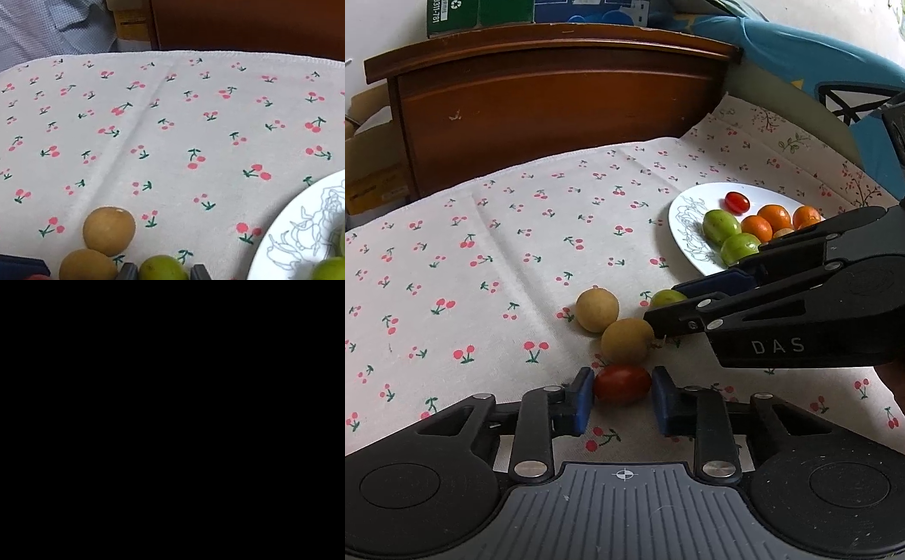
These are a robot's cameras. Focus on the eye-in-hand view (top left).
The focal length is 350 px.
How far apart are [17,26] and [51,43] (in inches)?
2.81

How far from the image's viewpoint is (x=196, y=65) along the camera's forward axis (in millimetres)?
324

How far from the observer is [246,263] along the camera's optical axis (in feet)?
0.549

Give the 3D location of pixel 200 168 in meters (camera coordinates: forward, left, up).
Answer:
(0.224, -0.018, -0.018)

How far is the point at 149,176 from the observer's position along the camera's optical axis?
22.4cm

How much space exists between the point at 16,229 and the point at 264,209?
0.153m

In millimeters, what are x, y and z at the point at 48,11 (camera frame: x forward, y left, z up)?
(534, 201, 219)

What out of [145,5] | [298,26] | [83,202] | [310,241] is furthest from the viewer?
[145,5]

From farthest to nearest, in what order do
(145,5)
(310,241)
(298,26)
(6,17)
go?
(6,17)
(145,5)
(298,26)
(310,241)

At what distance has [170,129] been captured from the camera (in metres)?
0.257

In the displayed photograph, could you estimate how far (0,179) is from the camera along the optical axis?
0.800ft

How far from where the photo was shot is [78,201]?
0.215 metres

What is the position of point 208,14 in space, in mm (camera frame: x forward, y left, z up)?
(371, -39, 140)

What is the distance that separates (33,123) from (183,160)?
0.485 feet

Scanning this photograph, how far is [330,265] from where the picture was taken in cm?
12.9

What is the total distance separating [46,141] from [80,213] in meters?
0.090

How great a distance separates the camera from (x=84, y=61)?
1.202 feet

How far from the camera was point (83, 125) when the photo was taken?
28.1 centimetres

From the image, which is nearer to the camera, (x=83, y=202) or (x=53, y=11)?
(x=83, y=202)

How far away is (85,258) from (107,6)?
527mm

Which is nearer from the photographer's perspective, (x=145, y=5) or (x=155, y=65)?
(x=155, y=65)

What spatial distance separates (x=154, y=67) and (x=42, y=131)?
121 millimetres

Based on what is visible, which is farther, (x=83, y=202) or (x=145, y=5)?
(x=145, y=5)
